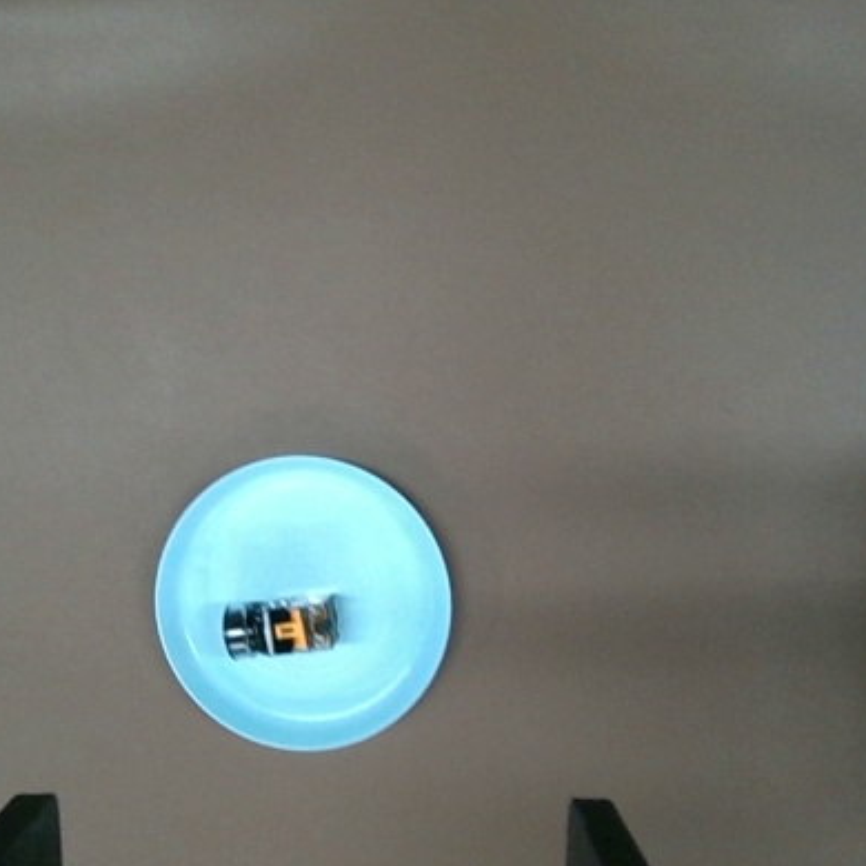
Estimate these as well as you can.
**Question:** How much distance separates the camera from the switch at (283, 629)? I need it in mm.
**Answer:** 518 millimetres

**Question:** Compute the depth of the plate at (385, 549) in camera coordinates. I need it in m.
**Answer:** 0.539 metres

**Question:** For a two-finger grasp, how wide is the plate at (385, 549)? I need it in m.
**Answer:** 0.186 metres

